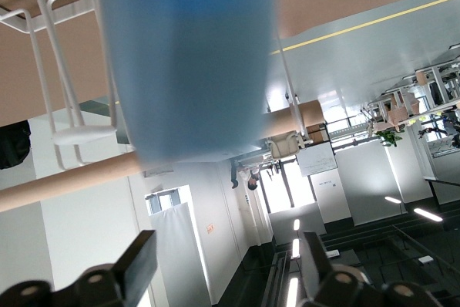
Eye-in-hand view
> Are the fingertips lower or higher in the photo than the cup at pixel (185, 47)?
lower
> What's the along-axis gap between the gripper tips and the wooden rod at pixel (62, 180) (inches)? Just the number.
0.8
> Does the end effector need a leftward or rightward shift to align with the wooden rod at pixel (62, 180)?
left
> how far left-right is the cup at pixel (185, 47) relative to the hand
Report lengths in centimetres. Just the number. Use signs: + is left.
1.7
